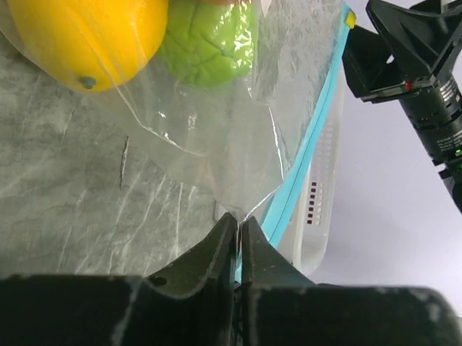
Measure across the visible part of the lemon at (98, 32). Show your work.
Physical size ≈ 6.0 cm
Edges: (19, 32), (165, 32)
Apparent size = 165 − 19 = 146 px
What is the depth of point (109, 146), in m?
0.215
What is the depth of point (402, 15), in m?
0.298
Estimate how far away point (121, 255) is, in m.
0.237
